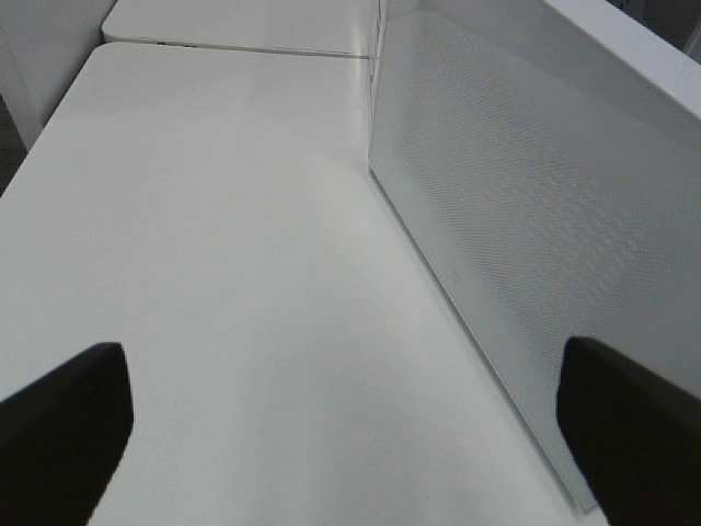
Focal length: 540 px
Can you tell how far point (323, 263) is from the camera? (Unit: mm) No need to be exact.
The camera sees point (323, 263) at a depth of 462 millimetres.
Along the viewing direction, how far away is point (151, 335)? (Unit: mm) No need to be exact.
The depth at point (151, 335) is 406 millimetres.
From the camera's viewpoint, is the microwave door seen at (548, 219) closer in than point (358, 345)? Answer yes or no.
yes
Roughly how far is the microwave door seen at (548, 219) from point (151, 335) in the actual scene? (Unit: mm) No need to be exact.
From the microwave door seen at (548, 219) to point (151, 335) it is 290 millimetres.
Guess how far point (448, 403) is from the lens. (Unit: mm) No need to be exact.
In this image, the depth of point (448, 403) is roughly 382 millimetres.
